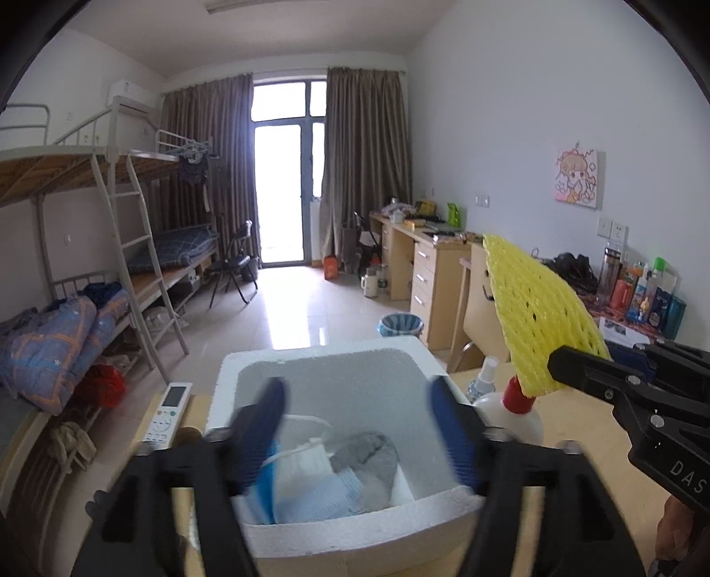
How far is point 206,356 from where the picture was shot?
67.53 inches

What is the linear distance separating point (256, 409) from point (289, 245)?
3.678 metres

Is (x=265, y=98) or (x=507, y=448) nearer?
(x=507, y=448)

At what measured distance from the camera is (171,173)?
7.601 ft

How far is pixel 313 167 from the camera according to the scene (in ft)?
10.427

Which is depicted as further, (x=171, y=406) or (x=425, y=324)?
(x=425, y=324)

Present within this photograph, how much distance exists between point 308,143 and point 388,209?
1.487 metres

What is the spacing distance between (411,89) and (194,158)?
273.2 cm

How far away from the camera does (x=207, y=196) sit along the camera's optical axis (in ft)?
8.406

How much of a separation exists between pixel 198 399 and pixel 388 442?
1.009 feet

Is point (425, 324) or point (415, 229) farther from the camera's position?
point (415, 229)

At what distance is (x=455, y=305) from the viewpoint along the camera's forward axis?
5.519 ft

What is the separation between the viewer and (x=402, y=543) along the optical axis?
0.096 meters

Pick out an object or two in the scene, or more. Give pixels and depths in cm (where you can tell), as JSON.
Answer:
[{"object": "grey sock", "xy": [368, 457], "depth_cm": 26.2}, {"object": "white face mask", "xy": [302, 462], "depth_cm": 21.9}, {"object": "red cap", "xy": [518, 397]}, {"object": "small spray bottle", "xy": [486, 377], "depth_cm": 27.7}, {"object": "white foam box", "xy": [355, 351], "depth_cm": 23.3}, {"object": "remote control", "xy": [169, 413], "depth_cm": 31.4}]

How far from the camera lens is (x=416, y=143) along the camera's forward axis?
287.2cm

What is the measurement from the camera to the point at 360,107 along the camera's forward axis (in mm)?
2769

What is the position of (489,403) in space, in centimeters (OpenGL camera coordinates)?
(10.9, -7.8, -19.7)

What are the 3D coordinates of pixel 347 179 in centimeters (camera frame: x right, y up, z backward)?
(-12.0, 160.9, -311.6)
